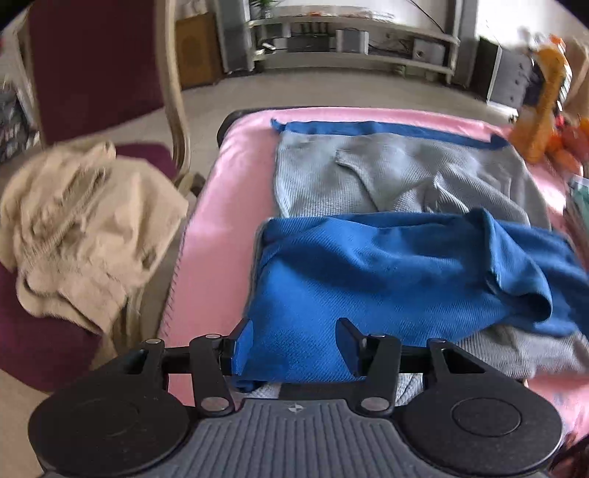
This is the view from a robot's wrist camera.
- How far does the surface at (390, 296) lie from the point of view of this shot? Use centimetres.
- I'd estimate 20.3 cm.
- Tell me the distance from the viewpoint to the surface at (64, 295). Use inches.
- Maybe 6.3 in.
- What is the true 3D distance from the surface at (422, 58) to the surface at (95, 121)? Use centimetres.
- My estimate is 229.3 cm.
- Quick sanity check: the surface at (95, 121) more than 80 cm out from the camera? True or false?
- False.
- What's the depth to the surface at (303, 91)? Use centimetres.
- The camera is 152.1 cm from the surface at (303, 91).
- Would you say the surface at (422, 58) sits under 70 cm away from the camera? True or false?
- False.
